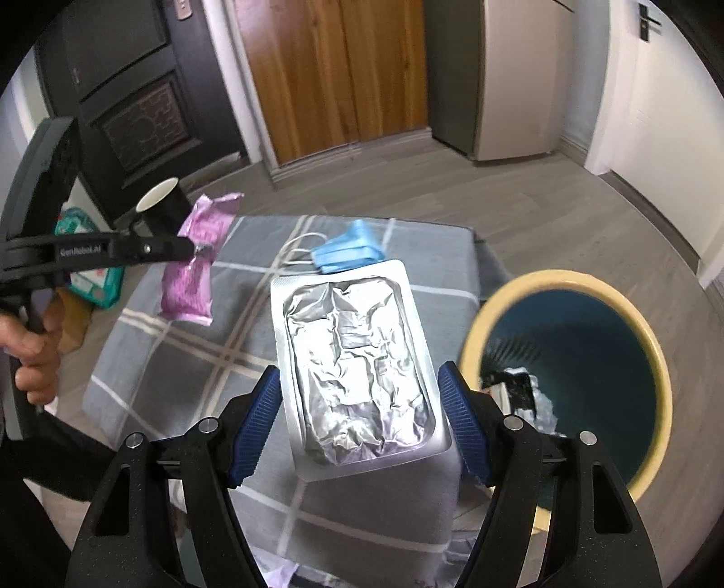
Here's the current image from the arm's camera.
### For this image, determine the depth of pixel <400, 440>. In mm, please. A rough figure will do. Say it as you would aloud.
One hundred three millimetres.

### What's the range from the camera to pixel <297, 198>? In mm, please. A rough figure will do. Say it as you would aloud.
Eight hundred thirty-seven millimetres.

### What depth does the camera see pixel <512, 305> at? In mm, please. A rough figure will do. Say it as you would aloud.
Two hundred forty-three millimetres.

